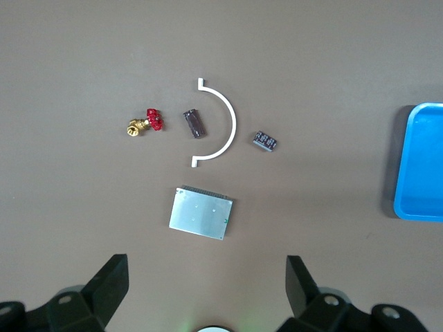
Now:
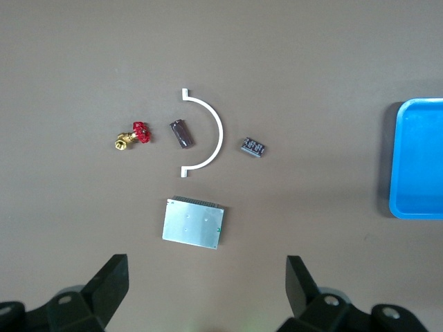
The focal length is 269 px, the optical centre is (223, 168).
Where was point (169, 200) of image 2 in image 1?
[178, 189]
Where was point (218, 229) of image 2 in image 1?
[225, 221]
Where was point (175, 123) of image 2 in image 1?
[189, 112]
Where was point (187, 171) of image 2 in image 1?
[198, 161]
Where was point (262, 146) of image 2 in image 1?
[274, 140]
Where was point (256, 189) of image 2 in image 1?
[265, 183]
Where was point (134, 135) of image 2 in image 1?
[147, 122]
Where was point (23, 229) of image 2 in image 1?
[27, 210]
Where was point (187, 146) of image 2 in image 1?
[199, 136]
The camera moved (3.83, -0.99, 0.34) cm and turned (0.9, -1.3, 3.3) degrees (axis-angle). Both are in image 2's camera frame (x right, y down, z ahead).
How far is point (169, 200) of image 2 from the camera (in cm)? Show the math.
Match in image 1: (178, 189)
Lens distortion: small
With the camera's turn undone = (178, 189) rotated by (-0.9, 1.3, -3.3) degrees = (186, 196)
Shift in x = 186 - 169 = 17 px
Pixels from centre = 186 - 223 = -37 px
Depth = (focal length * move right - pixels from centre * move ahead) / shift = (269 * 3.83 - (-37) * 0.34) / 17 = (1030.27 - (-12.58)) / 17 = 1042.85 / 17 = 61.3 cm
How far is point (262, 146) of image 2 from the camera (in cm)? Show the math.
Match in image 1: (274, 140)
Lens distortion: small
With the camera's turn undone = (274, 140) rotated by (-0.9, 1.3, -3.3) degrees = (279, 141)
Shift in x = 279 - 262 = 17 px
Pixels from centre = 279 - 223 = 56 px
Depth = (focal length * move right - pixels from centre * move ahead) / shift = (269 * 3.83 - 56 * 0.34) / 17 = (1030.27 - 19.04) / 17 = 1011.23 / 17 = 59.5 cm
